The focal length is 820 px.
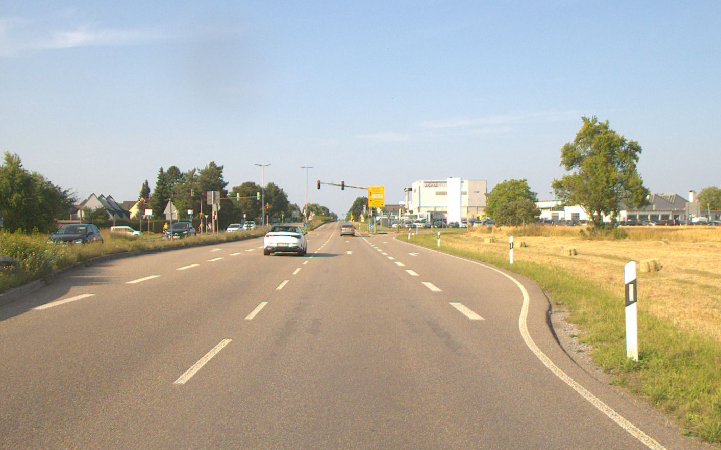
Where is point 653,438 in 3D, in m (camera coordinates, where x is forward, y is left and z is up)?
(6.01, -2.14, -1.49)

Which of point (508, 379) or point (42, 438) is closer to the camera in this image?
point (42, 438)

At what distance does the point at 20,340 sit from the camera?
33.7 ft

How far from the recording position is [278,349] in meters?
9.91

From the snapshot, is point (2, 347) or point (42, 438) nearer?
point (42, 438)

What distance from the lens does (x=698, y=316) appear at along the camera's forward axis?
16305 mm

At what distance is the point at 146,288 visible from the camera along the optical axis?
60.7 feet

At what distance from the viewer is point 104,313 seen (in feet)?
44.1

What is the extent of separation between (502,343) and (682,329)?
155 inches

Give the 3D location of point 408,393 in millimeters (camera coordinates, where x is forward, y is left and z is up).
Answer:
(7536, -444, -1469)

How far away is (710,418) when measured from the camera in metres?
6.45

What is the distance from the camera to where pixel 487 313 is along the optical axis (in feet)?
47.5

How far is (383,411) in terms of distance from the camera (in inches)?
268

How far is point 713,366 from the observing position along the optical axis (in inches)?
363

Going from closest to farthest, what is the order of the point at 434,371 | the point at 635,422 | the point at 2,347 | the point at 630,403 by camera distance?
the point at 635,422, the point at 630,403, the point at 434,371, the point at 2,347

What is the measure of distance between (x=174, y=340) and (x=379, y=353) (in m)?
2.66

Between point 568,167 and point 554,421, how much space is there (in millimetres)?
61015

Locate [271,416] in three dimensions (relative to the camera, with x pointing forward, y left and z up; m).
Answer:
(6.53, 0.70, -1.45)

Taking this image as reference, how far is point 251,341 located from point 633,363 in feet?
15.2

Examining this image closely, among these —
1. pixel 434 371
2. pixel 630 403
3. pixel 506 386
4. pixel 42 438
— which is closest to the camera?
pixel 42 438

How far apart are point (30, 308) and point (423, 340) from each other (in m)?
7.22

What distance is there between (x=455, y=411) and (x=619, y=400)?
168 centimetres

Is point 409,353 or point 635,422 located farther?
point 409,353
